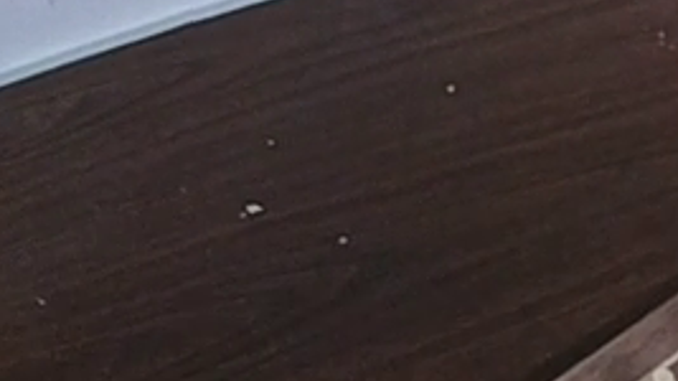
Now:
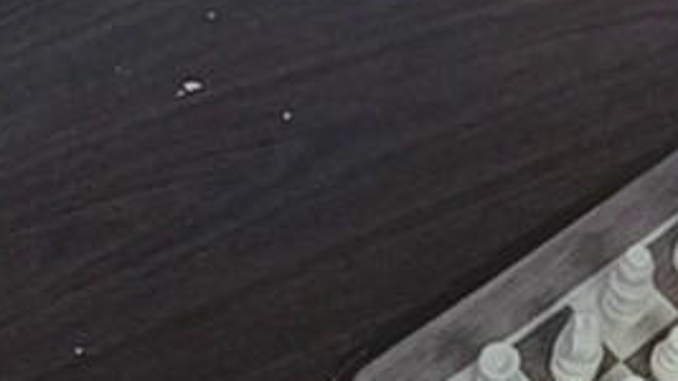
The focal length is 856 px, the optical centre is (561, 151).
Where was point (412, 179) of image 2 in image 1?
[458, 301]
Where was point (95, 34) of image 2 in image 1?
[160, 154]
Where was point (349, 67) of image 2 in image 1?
[399, 196]
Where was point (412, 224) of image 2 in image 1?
[458, 343]
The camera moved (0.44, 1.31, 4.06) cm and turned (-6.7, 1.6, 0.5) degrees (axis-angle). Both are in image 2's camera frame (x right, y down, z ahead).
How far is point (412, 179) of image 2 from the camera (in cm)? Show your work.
Match in image 1: (458, 301)
Lens distortion: small
With the camera's turn undone = (458, 301) rotated by (6.7, -1.6, -0.5) degrees = (436, 201)
Disparity in x = 436 - 412 = 24 px
Pixels from centre = 436 - 561 = -125 px
Depth = (focal length * move right - pixels from centre * move ahead) / disparity = (856 * 0.44 - (-125) * 4.06) / 24 = (376.64 - (-507.5)) / 24 = 884.14 / 24 = 36.8 cm
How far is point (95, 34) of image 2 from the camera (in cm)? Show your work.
Match in image 1: (160, 154)
Lens distortion: too large to triangulate
Estimated depth ~ 40.9 cm
